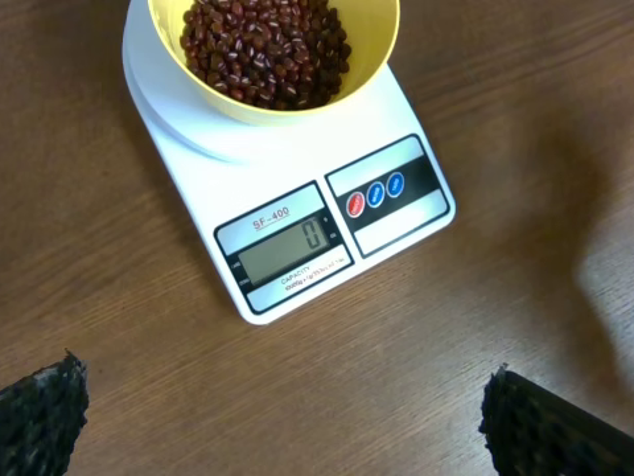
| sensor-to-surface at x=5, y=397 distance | 7.2 cm. |
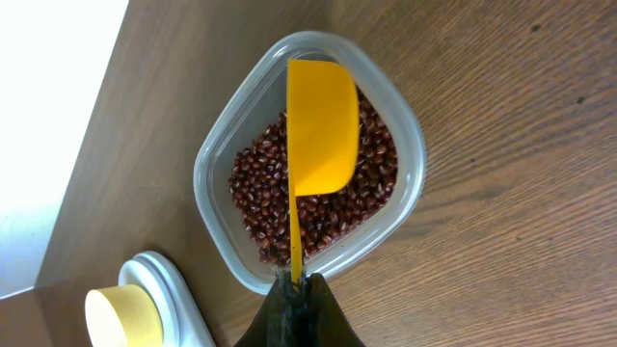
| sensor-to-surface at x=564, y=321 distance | 17.0 cm. |
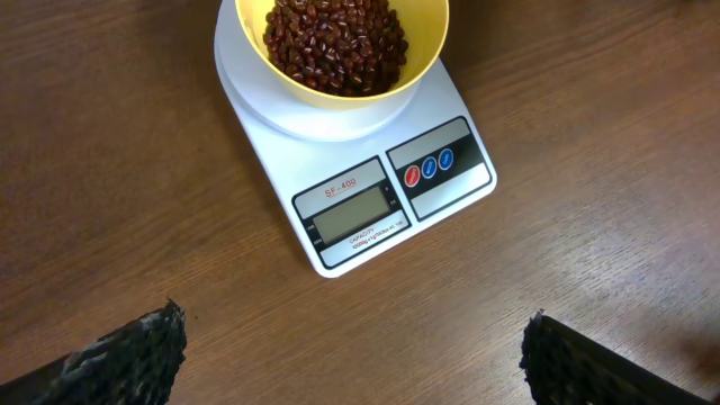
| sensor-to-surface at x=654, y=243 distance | 30.8 cm. |
